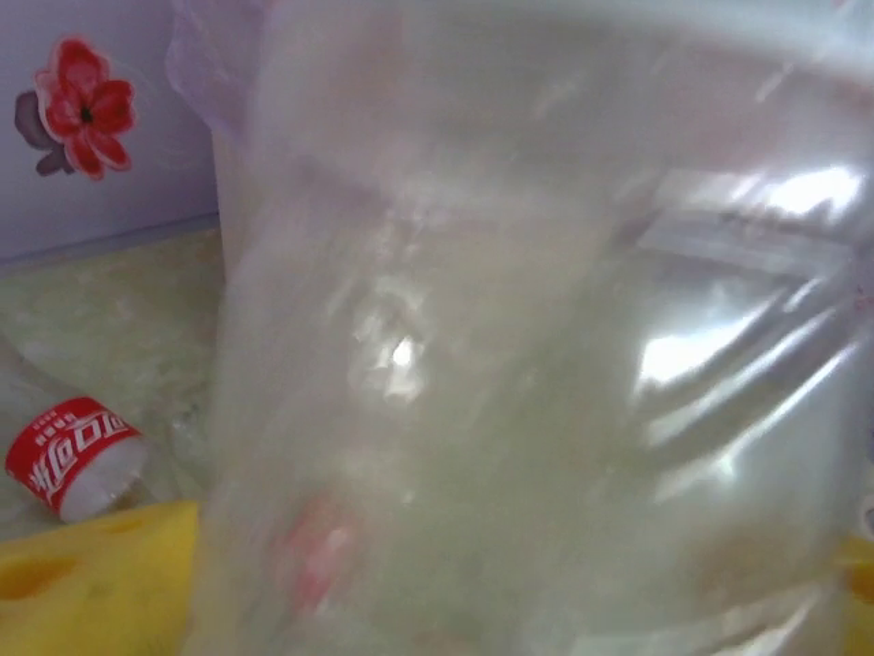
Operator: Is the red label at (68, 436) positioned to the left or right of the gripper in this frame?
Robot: Left.
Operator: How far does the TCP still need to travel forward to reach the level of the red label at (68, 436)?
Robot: Roughly 17.0 cm.
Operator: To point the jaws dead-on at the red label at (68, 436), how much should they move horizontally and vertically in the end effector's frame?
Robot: Left: 22.3 cm, down: 13.7 cm.
